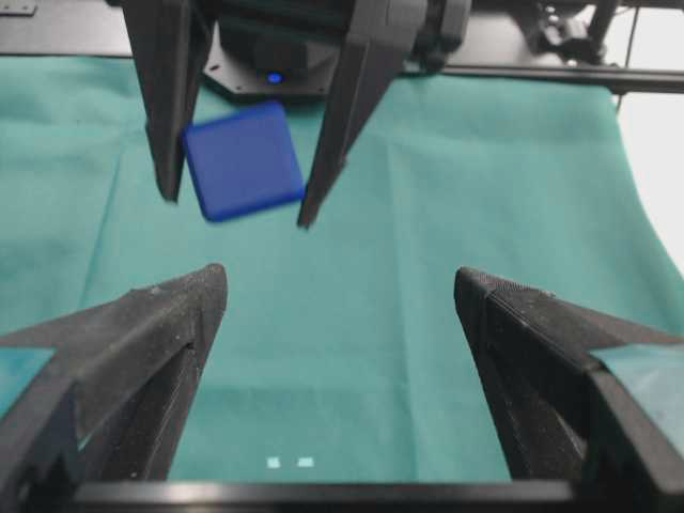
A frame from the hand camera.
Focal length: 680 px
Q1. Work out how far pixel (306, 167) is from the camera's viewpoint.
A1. 23.8 inches

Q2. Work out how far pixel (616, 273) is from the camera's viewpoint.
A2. 21.7 inches

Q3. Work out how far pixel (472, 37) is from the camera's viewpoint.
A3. 29.3 inches

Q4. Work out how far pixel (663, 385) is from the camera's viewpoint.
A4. 3.6 inches

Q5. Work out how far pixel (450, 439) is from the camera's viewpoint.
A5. 17.8 inches

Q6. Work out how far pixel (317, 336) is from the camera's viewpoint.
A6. 19.6 inches

